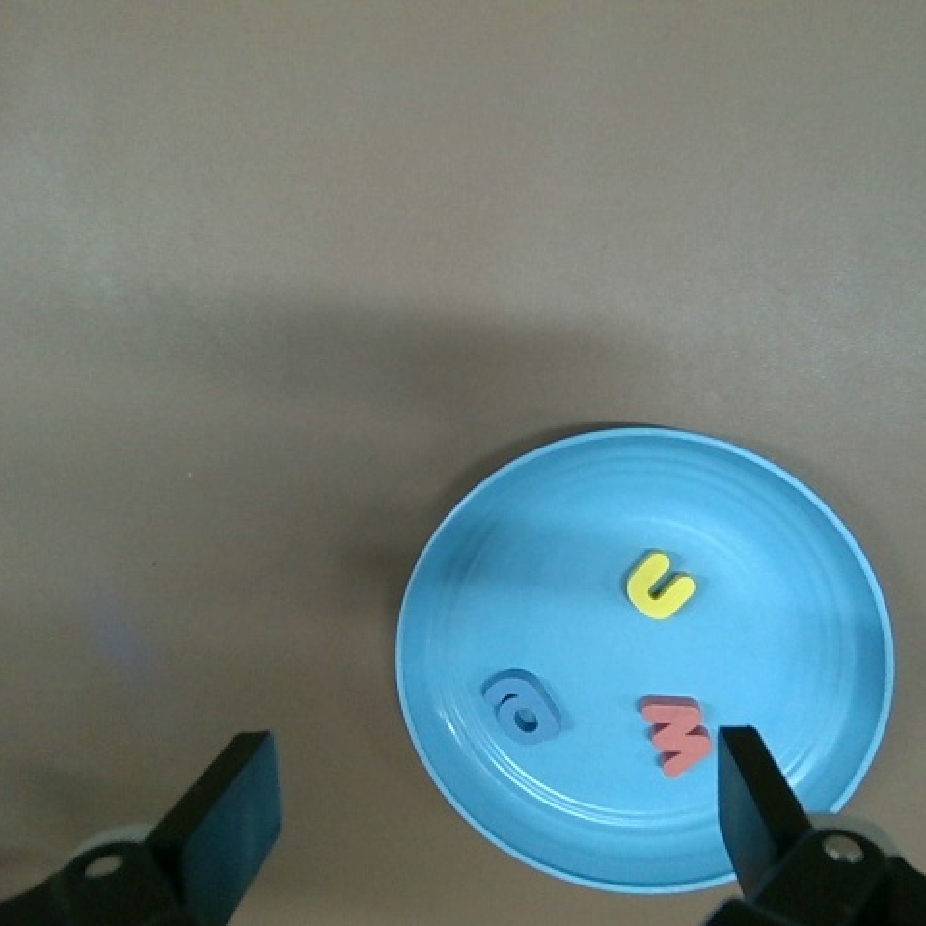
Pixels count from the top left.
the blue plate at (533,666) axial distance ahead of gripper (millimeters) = 154
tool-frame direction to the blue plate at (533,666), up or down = down
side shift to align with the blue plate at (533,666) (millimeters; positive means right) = +6
